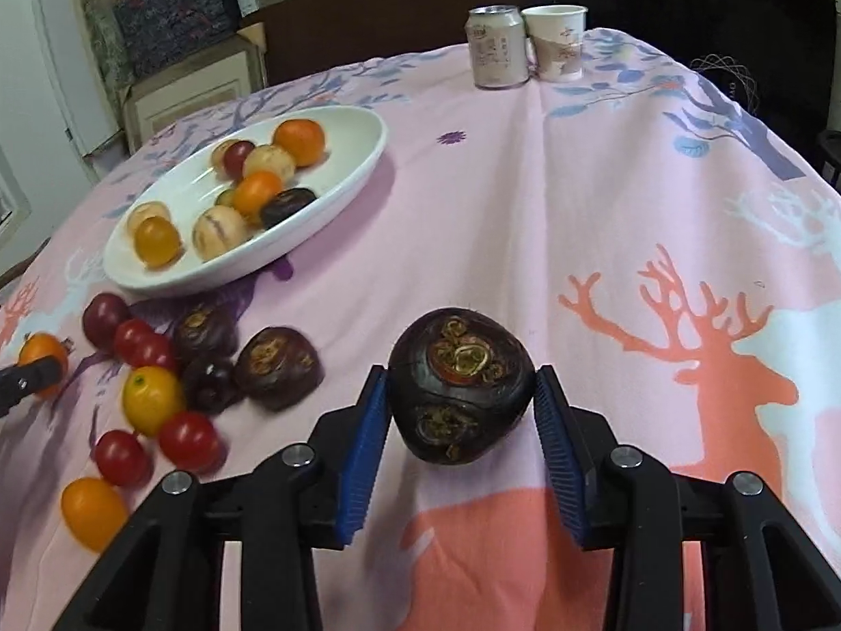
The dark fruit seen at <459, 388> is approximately forty-one millimetres in width.
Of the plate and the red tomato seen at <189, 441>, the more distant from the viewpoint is the plate.
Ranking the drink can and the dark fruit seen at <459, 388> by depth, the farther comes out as the drink can.
